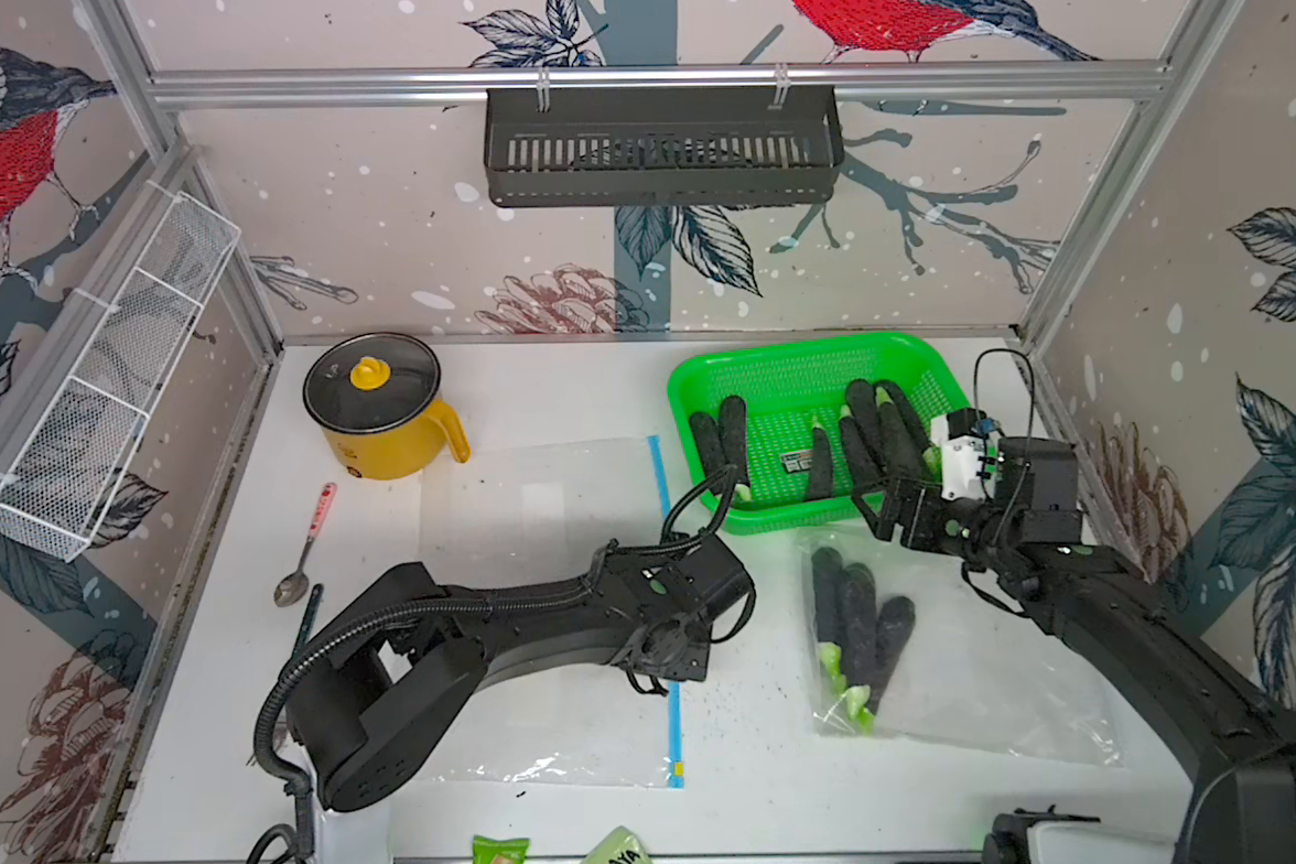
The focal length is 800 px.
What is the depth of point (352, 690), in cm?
48.5
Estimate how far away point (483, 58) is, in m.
0.96
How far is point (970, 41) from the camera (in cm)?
93.7
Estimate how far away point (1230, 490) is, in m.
0.85
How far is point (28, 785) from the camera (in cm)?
77.1
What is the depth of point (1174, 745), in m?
0.49
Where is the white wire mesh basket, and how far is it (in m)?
(76, 446), 0.828 m
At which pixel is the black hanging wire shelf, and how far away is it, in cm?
(604, 149), 108.3 cm
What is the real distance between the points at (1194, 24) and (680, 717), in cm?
95.2
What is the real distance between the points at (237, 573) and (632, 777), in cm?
54.3
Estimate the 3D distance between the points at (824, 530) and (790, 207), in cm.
44.5
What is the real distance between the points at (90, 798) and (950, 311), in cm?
128.8
